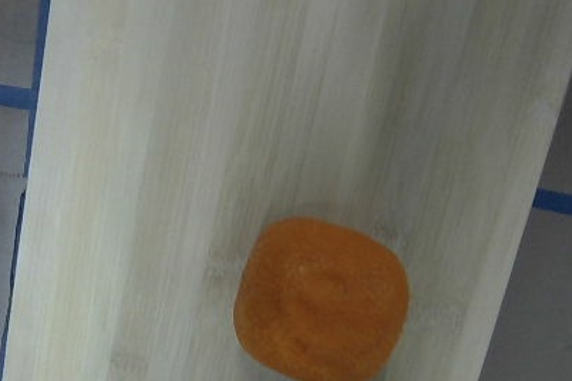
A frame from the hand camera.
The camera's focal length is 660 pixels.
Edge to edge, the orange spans 6.9 centimetres.
